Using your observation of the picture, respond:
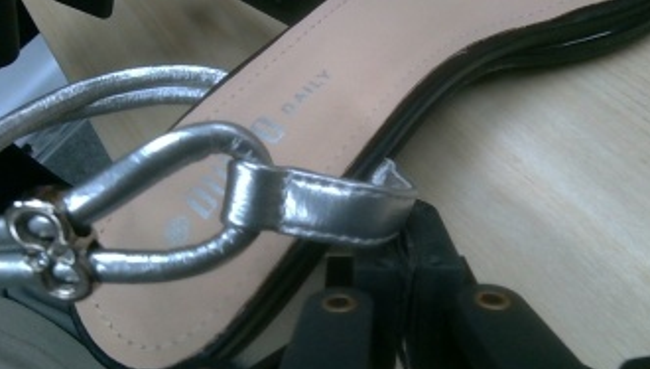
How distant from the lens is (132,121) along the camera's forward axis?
18.1cm

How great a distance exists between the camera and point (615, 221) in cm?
10.8

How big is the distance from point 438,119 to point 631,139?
0.054 m

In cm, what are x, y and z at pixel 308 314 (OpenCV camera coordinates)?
(-0.2, 2.0, 6.5)

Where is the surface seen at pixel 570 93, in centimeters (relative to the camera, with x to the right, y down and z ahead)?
(7.3, -2.7, 12.3)

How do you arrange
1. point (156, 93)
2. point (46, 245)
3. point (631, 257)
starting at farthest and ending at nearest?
point (156, 93)
point (631, 257)
point (46, 245)

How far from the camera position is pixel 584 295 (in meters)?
0.106

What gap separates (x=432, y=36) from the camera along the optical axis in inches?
4.64

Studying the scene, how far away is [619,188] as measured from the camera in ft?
0.362

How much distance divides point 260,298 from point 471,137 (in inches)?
3.22

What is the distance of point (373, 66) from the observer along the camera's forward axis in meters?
0.114

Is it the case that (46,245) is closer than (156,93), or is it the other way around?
(46,245)

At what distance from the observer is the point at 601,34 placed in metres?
0.120

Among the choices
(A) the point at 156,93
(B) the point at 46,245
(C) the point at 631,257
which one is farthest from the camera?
(A) the point at 156,93

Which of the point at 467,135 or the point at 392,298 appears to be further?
the point at 467,135

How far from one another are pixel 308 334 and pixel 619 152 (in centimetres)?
10.3

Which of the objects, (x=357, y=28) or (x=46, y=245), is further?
(x=357, y=28)

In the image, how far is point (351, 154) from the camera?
91mm

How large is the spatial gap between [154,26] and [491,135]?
15.3 cm

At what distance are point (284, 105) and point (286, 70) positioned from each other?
0.45 inches

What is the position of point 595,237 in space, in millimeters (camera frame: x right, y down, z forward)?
(72, 14, 109)

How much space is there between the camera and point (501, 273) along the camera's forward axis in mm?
115
